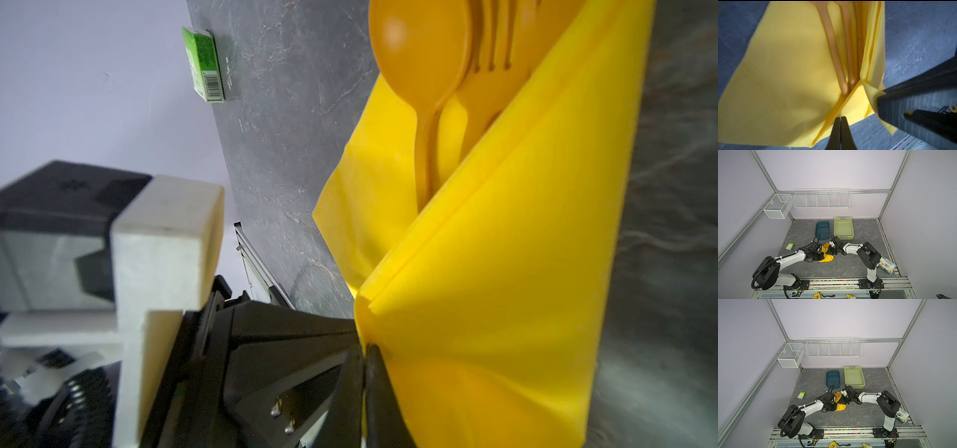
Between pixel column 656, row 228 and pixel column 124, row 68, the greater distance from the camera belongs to pixel column 124, row 68.
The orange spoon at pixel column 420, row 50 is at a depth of 8.6 cm.
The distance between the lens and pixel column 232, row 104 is 33.3 cm.
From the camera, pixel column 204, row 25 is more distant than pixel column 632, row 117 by 27.4 cm.
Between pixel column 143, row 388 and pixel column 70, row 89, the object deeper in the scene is pixel column 70, row 89.
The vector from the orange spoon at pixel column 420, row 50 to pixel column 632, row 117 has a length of 6.0 cm.
